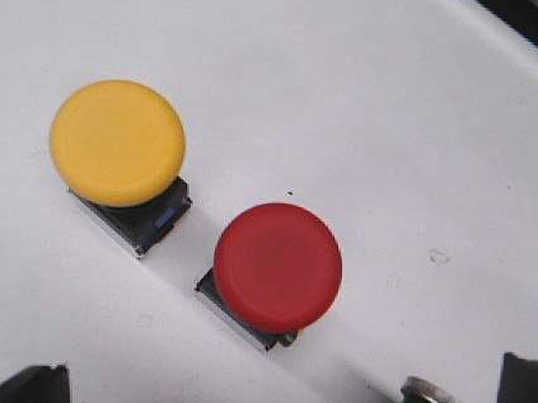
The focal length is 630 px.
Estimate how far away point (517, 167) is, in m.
0.29
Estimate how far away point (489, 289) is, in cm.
27.3
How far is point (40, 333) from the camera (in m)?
0.24
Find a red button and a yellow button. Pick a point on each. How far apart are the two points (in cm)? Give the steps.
Red button: at (276, 266), depth ≈ 18.4 cm
Yellow button: at (118, 135), depth ≈ 18.3 cm
Gap across the image ≈ 6.0 cm
Depth gap = 18.4 − 18.3 = 0.1 cm
Straight-line distance = √(gap across the image² + depth gap²) = √(6.0² + 0.1²) = 6.0 cm
